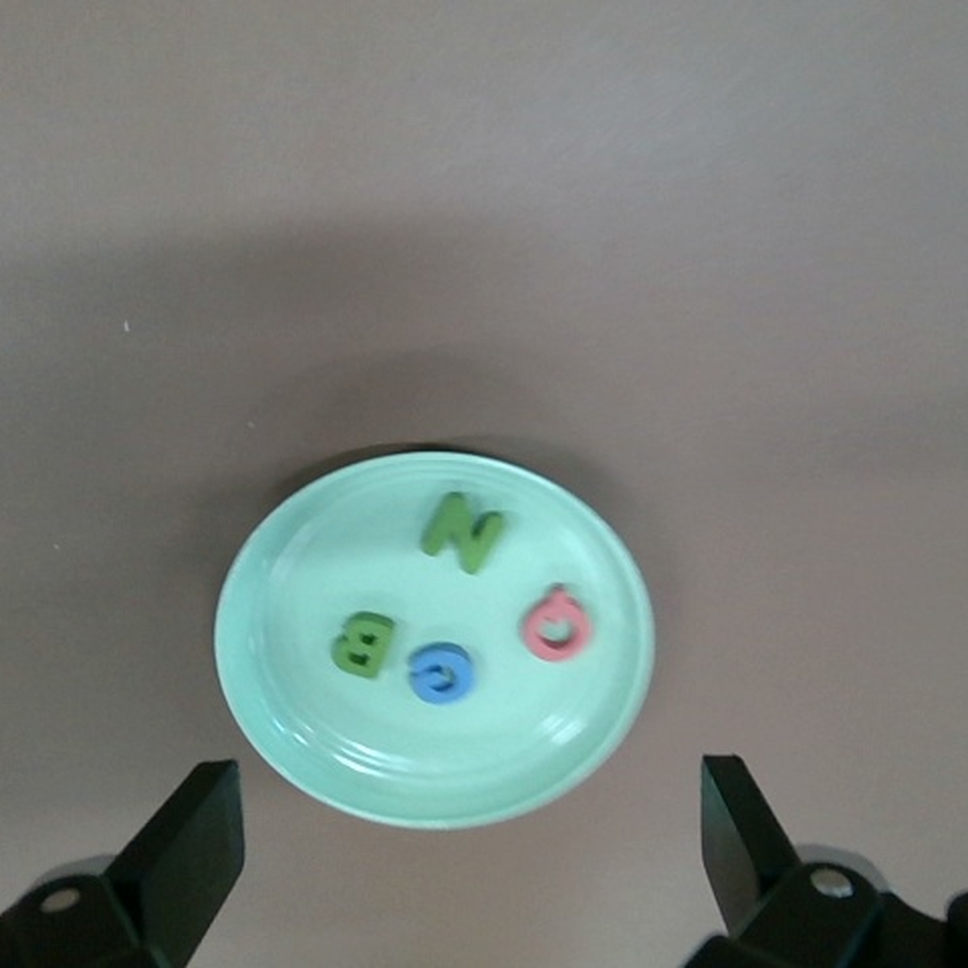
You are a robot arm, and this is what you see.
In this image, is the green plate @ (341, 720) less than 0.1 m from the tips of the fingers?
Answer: no
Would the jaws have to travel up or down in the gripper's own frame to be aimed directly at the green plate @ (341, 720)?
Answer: down
